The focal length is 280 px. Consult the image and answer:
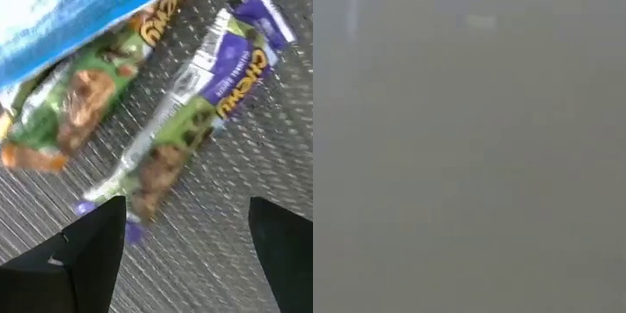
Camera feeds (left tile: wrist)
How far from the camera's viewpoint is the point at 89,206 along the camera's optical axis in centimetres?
14.1

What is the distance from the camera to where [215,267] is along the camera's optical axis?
172 mm

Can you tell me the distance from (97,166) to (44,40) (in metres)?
0.07

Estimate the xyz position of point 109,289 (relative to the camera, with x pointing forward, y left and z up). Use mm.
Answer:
(86, 14, -41)

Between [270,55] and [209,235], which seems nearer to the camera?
[270,55]

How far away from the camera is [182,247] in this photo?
170 millimetres

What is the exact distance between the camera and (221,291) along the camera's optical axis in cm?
17.6

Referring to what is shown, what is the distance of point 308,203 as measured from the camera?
15.6cm

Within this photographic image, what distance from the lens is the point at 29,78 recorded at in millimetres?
126

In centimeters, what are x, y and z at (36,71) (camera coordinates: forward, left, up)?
(12.0, 5.1, 3.6)

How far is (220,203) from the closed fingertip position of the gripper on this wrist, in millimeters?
57

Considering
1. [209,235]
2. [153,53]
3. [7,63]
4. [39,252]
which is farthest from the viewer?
[209,235]

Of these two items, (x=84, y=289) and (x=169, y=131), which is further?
(x=169, y=131)

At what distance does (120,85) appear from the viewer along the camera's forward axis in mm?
129

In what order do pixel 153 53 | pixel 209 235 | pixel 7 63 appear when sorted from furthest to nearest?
pixel 209 235 → pixel 153 53 → pixel 7 63

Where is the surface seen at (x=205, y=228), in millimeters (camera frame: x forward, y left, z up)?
(166, -29, -43)

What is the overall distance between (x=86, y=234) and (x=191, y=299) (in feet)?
0.45

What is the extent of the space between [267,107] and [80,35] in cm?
9.6

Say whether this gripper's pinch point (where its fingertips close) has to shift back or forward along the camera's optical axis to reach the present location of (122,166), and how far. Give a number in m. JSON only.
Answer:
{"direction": "forward", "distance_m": 0.024}

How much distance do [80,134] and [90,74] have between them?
31 mm

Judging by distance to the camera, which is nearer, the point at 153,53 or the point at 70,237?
the point at 70,237

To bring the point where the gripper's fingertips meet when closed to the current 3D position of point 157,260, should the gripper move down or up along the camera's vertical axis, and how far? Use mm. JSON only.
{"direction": "down", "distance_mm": 45}

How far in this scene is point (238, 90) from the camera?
12.4cm

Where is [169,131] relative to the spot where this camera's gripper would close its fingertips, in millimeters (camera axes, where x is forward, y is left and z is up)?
(15, 7, 31)

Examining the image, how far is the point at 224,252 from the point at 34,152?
12.2cm

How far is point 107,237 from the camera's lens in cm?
8.1

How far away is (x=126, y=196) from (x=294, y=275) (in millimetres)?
82
